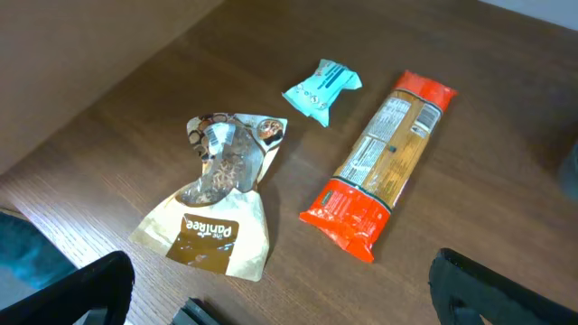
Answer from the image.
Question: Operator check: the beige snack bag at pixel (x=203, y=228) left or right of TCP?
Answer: left

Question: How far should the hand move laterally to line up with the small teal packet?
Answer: 3.2 cm to the right

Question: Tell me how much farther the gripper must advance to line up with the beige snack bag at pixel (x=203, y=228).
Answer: 20.6 cm

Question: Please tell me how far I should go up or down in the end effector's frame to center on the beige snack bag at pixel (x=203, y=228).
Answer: 15.0 cm down

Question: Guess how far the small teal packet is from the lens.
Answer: 42.4 cm

